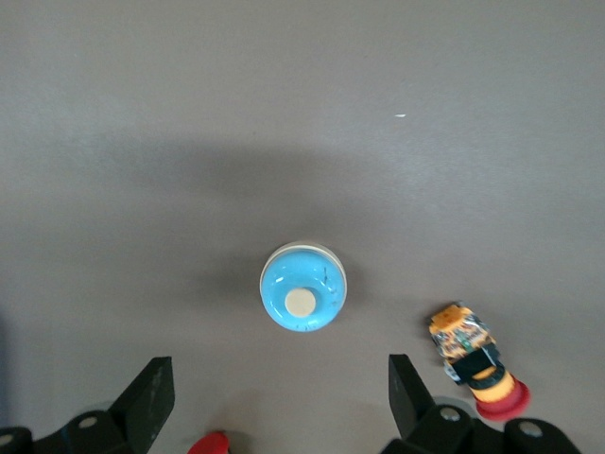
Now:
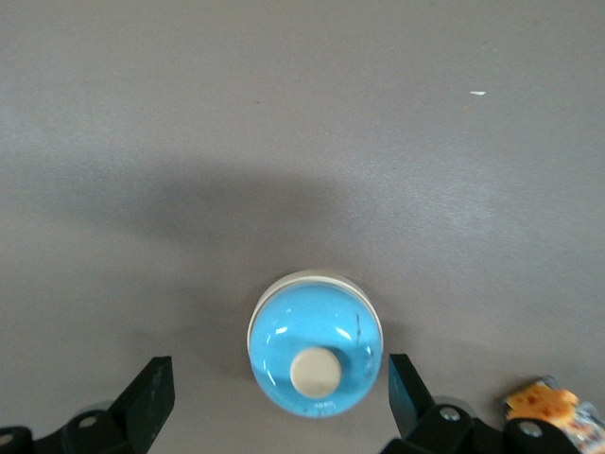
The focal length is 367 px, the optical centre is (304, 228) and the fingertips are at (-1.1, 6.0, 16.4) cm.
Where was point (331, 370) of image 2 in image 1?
[309, 300]
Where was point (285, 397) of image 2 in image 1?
[283, 318]
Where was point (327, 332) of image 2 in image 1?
[306, 278]
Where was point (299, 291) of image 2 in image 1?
[290, 255]
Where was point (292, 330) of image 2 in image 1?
[286, 279]
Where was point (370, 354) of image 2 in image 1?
[334, 290]
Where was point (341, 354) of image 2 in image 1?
[316, 291]
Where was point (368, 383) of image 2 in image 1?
[335, 309]
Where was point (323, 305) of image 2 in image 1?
[304, 263]
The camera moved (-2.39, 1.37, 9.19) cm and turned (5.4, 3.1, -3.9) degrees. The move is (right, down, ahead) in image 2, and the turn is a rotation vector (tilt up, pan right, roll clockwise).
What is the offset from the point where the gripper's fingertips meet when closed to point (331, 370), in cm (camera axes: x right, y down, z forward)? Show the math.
In image 1: (309, 300)
Lens distortion: small
Without the rotation = (309, 300) rotated by (-5.4, -3.1, 3.9) degrees = (283, 336)
Shift in x = 283 - 331 = -48 px
Pixels from centre = 283 - 304 = -21 px
Depth = (focal length · move right - pixels from centre · move ahead) / shift = (367 · (-2.39) - (-21) · 9.19) / (-48) = (-877.13 - (-192.99)) / (-48) = -684.14 / (-48) = 14.3 cm
Right of the camera = (x - centre x) · depth / focal length = (331 - 304) · 14.3 / 367 = 1.1 cm
Down from the camera = (y - centre y) · depth / focal length = (370 - 228) · 14.3 / 367 = 5.5 cm
Offset = (right, down, depth) - fingertips = (1.1, 5.5, 14.3) - (-1.1, 6.0, 16.4) = (2.2, -0.5, -2.1) cm
Would closing now pinch that exact spot? maybe
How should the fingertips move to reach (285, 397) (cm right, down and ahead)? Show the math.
In image 1: (283, 318)
Lens distortion: small
Without the rotation = (283, 318) rotated by (-5.4, -3.1, 3.9) degrees = (255, 354)
Shift in y = 354 - 397 = -43 px
Pixels from centre = 354 - 228 = 126 px
Depth = (focal length · move down - pixels from centre · move ahead) / shift = (367 · 1.37 - 126 · 9.19) / (-43) = (502.79 - 1157.94) / (-43) = -655.15 / (-43) = 15.2 cm
Right of the camera = (x - centre x) · depth / focal length = (285 - 304) · 15.2 / 367 = -0.8 cm
Down from the camera = (y - centre y) · depth / focal length = (397 - 228) · 15.2 / 367 = 7.0 cm
Offset = (right, down, depth) - fingertips = (-0.8, 7.0, 15.2) - (-1.1, 6.0, 16.4) = (0.3, 1.0, -1.2) cm
Would closing now pinch that exact spot? maybe
